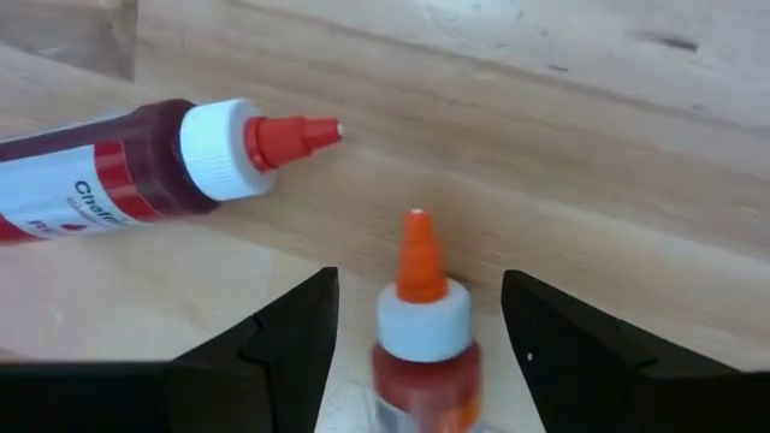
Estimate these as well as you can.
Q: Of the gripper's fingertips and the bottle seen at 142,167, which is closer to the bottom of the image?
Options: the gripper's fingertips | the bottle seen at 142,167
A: the gripper's fingertips
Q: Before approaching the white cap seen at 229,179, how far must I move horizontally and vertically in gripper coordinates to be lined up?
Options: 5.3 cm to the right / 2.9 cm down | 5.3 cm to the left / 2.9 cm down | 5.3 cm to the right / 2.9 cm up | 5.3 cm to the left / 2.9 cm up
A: 5.3 cm to the left / 2.9 cm up
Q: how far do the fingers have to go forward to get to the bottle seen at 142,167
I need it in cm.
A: 0.5 cm
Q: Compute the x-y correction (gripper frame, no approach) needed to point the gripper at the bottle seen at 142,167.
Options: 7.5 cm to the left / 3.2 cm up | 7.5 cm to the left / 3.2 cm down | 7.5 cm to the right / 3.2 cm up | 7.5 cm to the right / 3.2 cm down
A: 7.5 cm to the left / 3.2 cm up
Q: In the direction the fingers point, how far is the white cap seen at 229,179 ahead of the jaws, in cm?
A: 0.6 cm
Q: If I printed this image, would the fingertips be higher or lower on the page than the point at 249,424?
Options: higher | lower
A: higher
